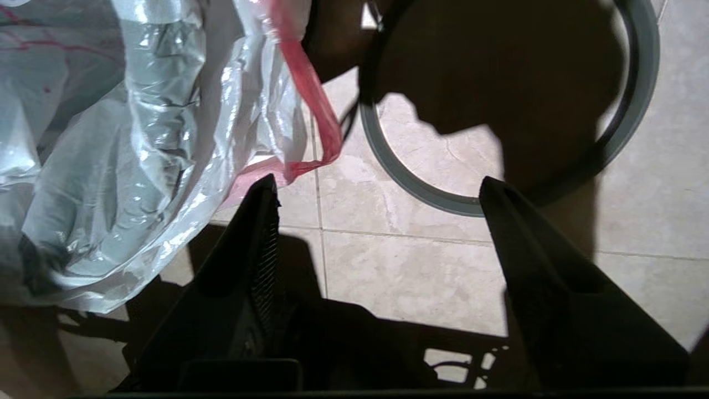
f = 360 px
<question>Please determine whether the point at (x=20, y=376) is closer to the camera than the point at (x=579, y=26).
(A) Yes
(B) No</question>
<answer>B</answer>
<question>Please determine whether the point at (x=63, y=247) is closer to the camera than the point at (x=568, y=36).
(A) Yes
(B) No</question>
<answer>A</answer>
<question>How far away does the point at (x=476, y=110) sit from the point where this was shot?
(A) 35.2 centimeters
(B) 21.3 centimeters
(C) 58.3 centimeters</question>
<answer>A</answer>
<question>What's the camera depth reading for the point at (x=474, y=123)?
(A) 24.5 centimeters
(B) 36.0 centimeters
(C) 52.9 centimeters
(D) 77.7 centimeters</question>
<answer>B</answer>
<question>Given 20 centimeters, is the point at (x=650, y=216) nearer the camera than that?
(A) No
(B) Yes</question>
<answer>A</answer>
<question>Please give distance of the point at (x=476, y=110) from the point at (x=579, y=26).
(A) 19.5 centimeters
(B) 10.6 centimeters</question>
<answer>B</answer>
